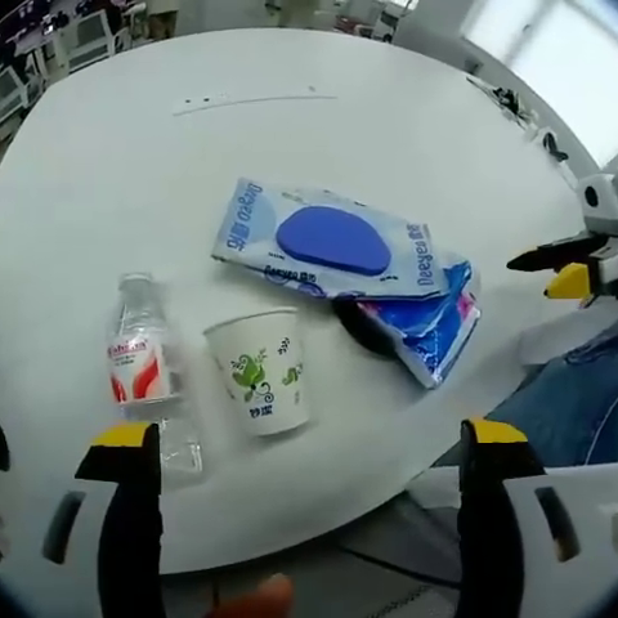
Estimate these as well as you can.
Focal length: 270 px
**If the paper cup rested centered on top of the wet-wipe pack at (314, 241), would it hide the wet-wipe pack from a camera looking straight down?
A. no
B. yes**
A. no

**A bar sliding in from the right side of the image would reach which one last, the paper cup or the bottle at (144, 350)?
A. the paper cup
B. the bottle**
B. the bottle

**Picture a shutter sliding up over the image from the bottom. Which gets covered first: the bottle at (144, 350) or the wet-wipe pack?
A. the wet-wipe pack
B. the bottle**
B. the bottle

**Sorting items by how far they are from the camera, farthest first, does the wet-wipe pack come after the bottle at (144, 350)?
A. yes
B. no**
B. no

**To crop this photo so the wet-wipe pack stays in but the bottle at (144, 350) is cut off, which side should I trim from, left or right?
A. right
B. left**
B. left

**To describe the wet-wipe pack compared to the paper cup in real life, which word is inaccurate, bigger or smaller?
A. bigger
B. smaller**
B. smaller

